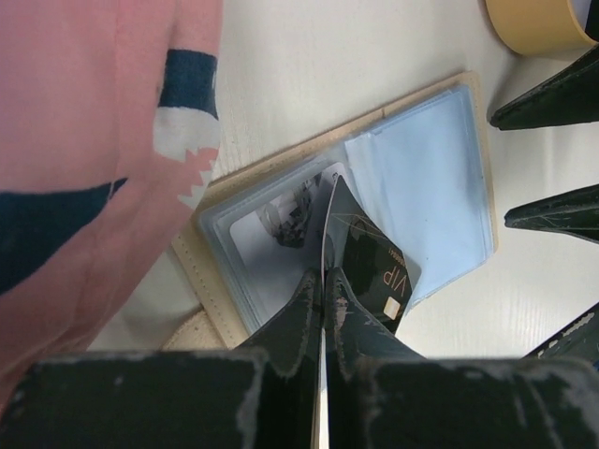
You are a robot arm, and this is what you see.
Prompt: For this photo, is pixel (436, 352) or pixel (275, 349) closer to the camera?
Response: pixel (275, 349)

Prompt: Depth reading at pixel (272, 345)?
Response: The depth is 79 millimetres.

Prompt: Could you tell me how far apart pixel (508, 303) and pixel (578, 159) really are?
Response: I get 111 millimetres.

